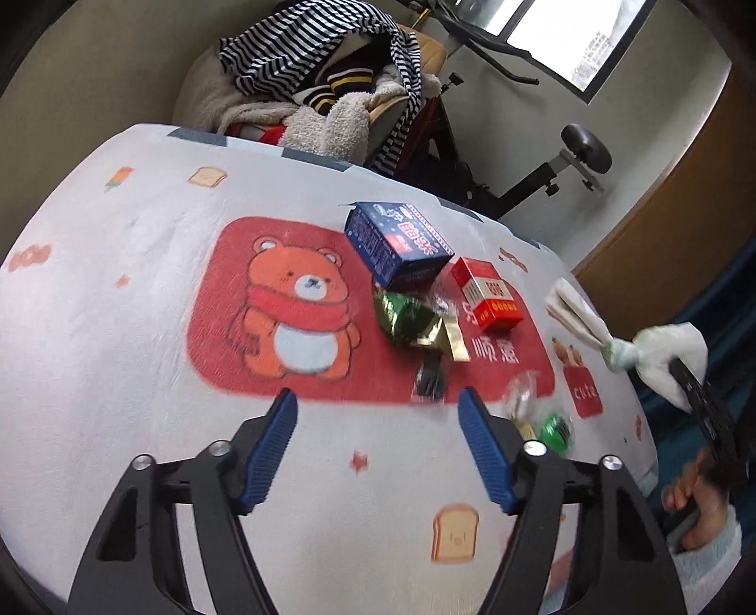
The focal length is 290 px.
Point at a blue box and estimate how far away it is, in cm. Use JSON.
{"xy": [397, 241], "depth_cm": 25.4}
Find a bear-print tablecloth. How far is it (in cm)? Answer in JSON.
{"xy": [142, 284], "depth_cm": 16.7}
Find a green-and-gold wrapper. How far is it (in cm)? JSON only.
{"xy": [416, 324], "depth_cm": 21.1}
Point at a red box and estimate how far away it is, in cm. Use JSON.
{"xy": [489, 298], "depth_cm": 29.5}
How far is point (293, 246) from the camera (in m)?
0.255
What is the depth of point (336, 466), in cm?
16.1
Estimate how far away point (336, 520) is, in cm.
14.0
